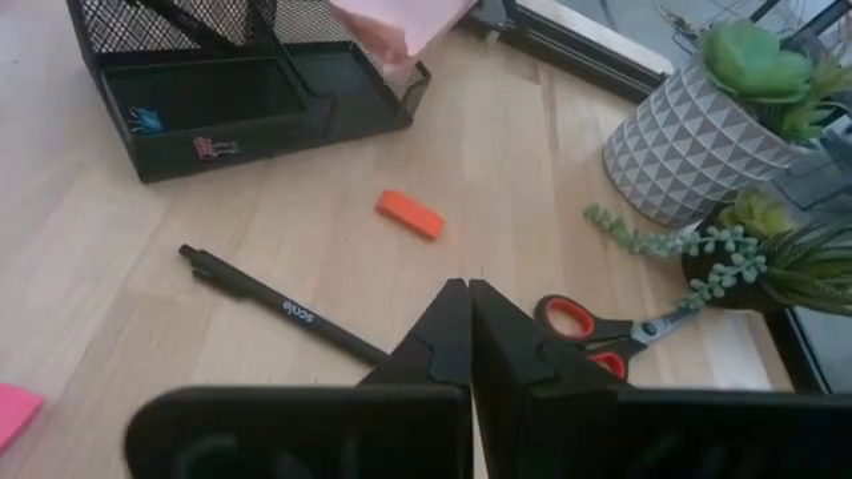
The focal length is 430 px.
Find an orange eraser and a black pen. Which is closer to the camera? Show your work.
Orange eraser: pixel (397, 206), depth ≈ 31.0 cm
Black pen: pixel (214, 272), depth ≈ 23.3 cm
Comparison: 23.3 < 31.0
Answer: black pen
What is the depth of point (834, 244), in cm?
32.3
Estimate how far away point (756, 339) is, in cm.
40.2
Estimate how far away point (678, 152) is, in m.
0.39
